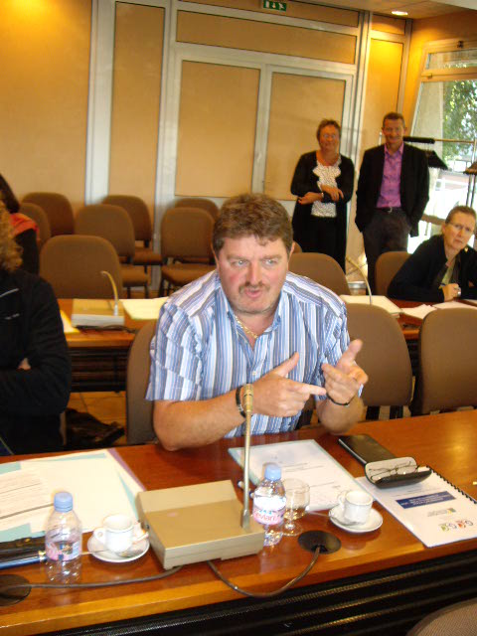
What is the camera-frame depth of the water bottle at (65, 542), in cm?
118.7
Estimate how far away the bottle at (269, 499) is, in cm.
128.8
